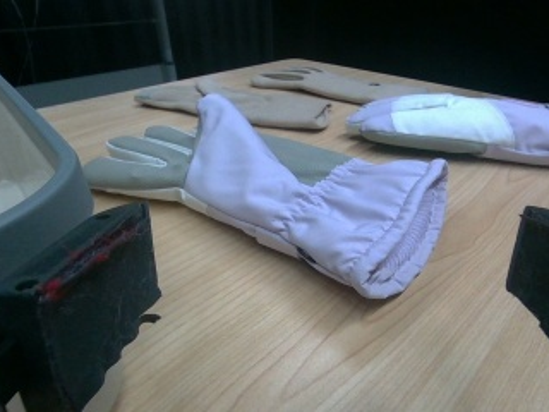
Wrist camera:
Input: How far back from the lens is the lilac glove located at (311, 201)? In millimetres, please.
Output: About 198 mm.
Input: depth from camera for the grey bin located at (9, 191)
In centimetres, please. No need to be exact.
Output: About 28 cm.
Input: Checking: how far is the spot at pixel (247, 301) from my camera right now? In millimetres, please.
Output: About 180 mm.
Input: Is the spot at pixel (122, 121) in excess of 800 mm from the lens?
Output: No.
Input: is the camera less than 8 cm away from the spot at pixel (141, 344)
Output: No.
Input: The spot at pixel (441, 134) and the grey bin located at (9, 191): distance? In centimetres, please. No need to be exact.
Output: About 33 cm.
